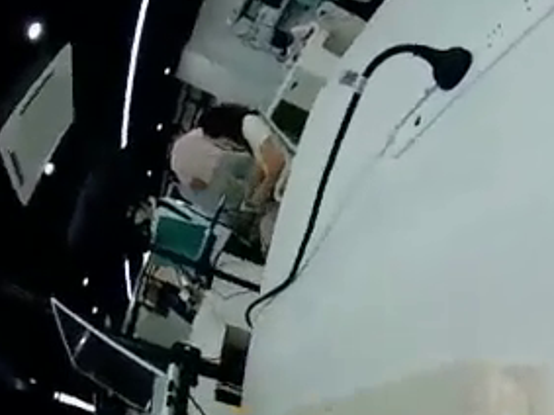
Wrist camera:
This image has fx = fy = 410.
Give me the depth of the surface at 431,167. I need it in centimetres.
27 cm
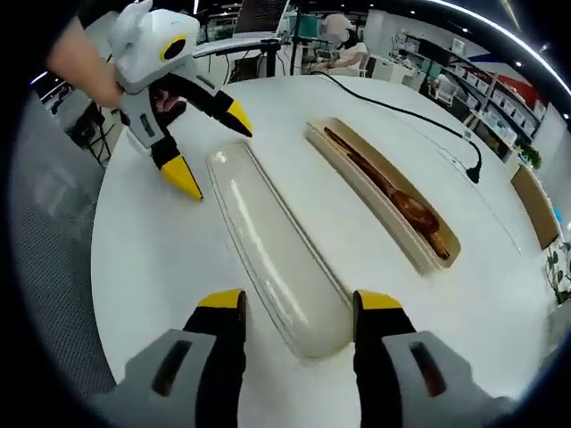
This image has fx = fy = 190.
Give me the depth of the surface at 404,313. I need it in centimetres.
7 cm
